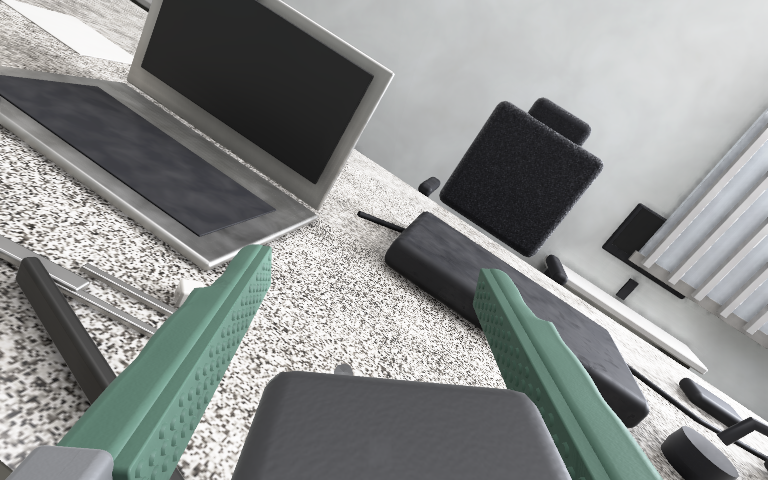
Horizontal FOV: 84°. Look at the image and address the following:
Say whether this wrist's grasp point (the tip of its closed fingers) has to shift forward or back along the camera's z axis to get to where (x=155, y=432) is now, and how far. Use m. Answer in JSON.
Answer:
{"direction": "back", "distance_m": 0.090}

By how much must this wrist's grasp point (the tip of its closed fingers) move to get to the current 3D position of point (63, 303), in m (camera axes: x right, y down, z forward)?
(-0.229, 0.032, 0.141)

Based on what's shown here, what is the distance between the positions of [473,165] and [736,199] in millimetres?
1278

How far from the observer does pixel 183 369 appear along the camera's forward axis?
3.68 inches

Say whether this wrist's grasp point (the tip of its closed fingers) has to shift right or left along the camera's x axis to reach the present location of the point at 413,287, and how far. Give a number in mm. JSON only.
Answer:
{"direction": "right", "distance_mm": 54}

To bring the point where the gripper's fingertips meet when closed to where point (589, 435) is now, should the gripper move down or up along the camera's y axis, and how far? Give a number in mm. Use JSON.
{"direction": "down", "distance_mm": 26}

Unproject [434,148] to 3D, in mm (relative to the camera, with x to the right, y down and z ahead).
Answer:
(288, -522, 2431)

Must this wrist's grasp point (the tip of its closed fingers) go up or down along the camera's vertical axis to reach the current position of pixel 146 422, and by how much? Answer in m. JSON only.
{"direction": "down", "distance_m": 0.020}

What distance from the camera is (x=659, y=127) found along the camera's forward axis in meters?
2.13

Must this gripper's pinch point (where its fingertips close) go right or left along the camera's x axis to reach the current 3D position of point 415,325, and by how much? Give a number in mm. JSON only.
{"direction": "right", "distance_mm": 49}

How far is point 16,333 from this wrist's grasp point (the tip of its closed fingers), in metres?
0.29

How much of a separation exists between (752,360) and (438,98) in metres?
2.19

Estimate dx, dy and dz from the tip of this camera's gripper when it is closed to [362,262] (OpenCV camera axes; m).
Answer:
(-0.032, 0.023, 0.535)

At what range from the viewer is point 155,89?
758 millimetres

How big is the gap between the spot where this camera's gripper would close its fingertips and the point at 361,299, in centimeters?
43.7

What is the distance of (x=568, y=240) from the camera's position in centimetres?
236.2

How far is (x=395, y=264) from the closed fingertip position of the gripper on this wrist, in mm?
559

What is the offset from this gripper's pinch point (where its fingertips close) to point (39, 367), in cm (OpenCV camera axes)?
(-22.9, 7.2, 12.0)

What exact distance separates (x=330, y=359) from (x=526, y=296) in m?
0.49

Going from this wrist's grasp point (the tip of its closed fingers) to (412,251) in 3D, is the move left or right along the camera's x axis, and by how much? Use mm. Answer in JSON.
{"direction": "right", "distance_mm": 51}
